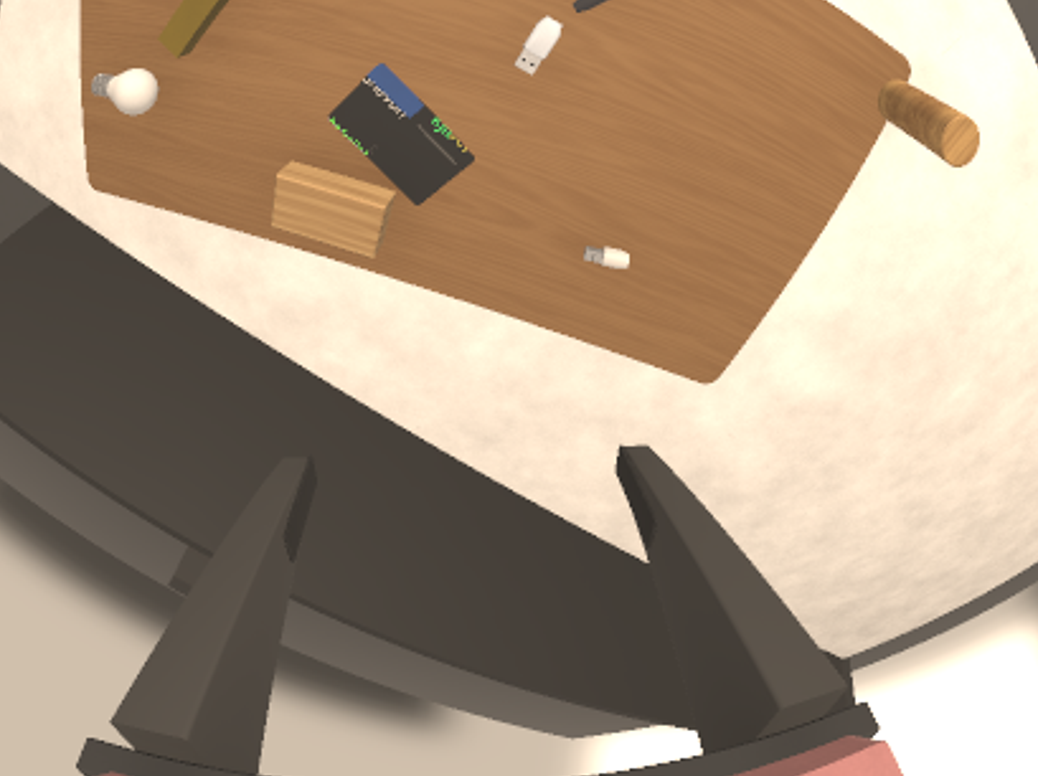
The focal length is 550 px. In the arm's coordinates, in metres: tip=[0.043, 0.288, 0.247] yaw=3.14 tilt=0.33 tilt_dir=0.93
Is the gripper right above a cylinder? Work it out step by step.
Cylinder: at (930, 122)
Where the gripper would land: (531, 127)
Gap right in the picture ≈ 0.220 m
Gap up in the picture ≈ 0.060 m
Picture right, in the arm's axes = (cos(yaw), sin(yaw)) = (cos(3.14), sin(3.14)) = (-1.000, 0.002)
Picture up, in the arm's axes = (-sin(yaw), cos(yaw)) = (-0.002, -1.000)
Move = gap right × picture right + gap up × picture up = 0.220 × (-1.000, 0.002) + 0.060 × (-0.002, -1.000) = (-0.220, -0.060) m
New position = tip + move = (0.043, 0.288) + (-0.220, -0.060) = (-0.177, 0.228) m
Distance to move = √((-0.220)² + (-0.060)²) = 0.228 m
Lined up (within 0.02 m)? 0.228 ≥ 0.02, so no
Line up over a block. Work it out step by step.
Block: at (331, 209)
Where the gripper would land: (531, 127)
Gap right in the picture ≈ -0.125 m
Gap up in the picture ≈ -0.050 m
Picture right, in the arm's axes = (cos(yaw), sin(yaw)) = (cos(3.14), sin(3.14)) = (-1.000, 0.002)
Picture up, in the arm's axes = (-sin(yaw), cos(yaw)) = (-0.002, -1.000)
Move = gap right × picture right + gap up × picture up = -0.125 × (-1.000, 0.002) + (-0.050) × (-0.002, -1.000) = (0.125, 0.050) m
New position = tip + move = (0.043, 0.288) + (0.125, 0.050) = (0.168, 0.338) m
Distance to move = √(0.125² + 0.050²) = 0.135 m
Lined up before moving (within 0.02 m)? 0.135 ≥ 0.02, so no
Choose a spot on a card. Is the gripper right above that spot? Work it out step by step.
Card: at (399, 135)
Where the gripper would land: (531, 127)
Gap right in the picture ≈ -0.083 m
Gap up in the picture ≈ -0.008 m
Picture right, in the arm's axes = (cos(yaw), sin(yaw)) = (cos(3.14), sin(3.14)) = (-1.000, 0.002)
Picture up, in the arm's axes = (-sin(yaw), cos(yaw)) = (-0.002, -1.000)
Move = gap right × picture right + gap up × picture up = -0.083 × (-1.000, 0.002) + (-0.008) × (-0.002, -1.000) = (0.083, 0.008) m
New position = tip + move = (0.043, 0.288) + (0.083, 0.008) = (0.126, 0.296) m
Distance to move = √(0.083² + 0.008²) = 0.083 m
Lined up (within 0.02 m)? 0.083 ≥ 0.02, so no
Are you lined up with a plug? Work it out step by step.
Plug: at (539, 44)
Where the gripper would land: (531, 127)
Gap right in the picture ≈ 0.003 m
Gap up in the picture ≈ 0.054 m
Picture right, in the arm's axes = (cos(yaw), sin(yaw)) = (cos(3.14), sin(3.14)) = (-1.000, 0.002)
Picture up, in the arm's axes = (-sin(yaw), cos(yaw)) = (-0.002, -1.000)
Move = gap right × picture right + gap up × picture up = 0.003 × (-1.000, 0.002) + 0.054 × (-0.002, -1.000) = (-0.003, -0.054) m
New position = tip + move = (0.043, 0.288) + (-0.003, -0.054) = (0.040, 0.234) m
Distance to move = √((-0.003)² + (-0.054)²) = 0.054 m
Lined up (within 0.02 m)? 0.054 ≥ 0.02, so no
